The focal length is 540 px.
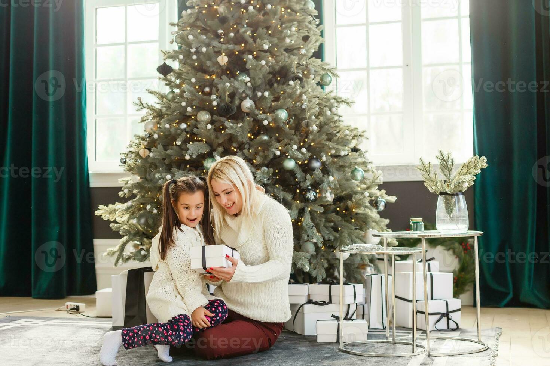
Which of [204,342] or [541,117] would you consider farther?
[541,117]

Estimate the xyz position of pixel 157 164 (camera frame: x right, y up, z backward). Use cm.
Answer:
(-63, 10, -290)

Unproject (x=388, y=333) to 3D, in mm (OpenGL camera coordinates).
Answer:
(528, -702, -2527)

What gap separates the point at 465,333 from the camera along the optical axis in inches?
108

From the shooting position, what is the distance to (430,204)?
146 inches

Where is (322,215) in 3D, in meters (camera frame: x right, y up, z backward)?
(0.25, -0.17, -2.90)

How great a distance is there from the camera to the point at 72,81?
162 inches

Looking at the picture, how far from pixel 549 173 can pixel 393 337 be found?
167 cm

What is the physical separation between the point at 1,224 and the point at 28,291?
1.83ft

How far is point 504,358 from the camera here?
2238 mm

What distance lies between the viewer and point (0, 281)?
13.7ft

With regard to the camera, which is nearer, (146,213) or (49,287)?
(146,213)

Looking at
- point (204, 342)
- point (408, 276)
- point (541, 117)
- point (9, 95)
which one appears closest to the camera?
point (204, 342)

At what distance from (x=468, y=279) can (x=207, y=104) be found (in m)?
2.04

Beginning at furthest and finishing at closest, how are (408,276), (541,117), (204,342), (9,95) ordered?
1. (9,95)
2. (541,117)
3. (408,276)
4. (204,342)

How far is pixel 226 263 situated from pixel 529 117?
237 centimetres

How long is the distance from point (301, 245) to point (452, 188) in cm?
81

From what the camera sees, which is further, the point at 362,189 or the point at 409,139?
the point at 409,139

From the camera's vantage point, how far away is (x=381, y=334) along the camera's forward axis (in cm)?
274

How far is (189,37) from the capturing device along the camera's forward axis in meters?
3.00

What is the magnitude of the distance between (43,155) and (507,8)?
3414mm

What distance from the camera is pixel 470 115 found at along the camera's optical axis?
3764 millimetres

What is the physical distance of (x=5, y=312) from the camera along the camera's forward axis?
347 cm
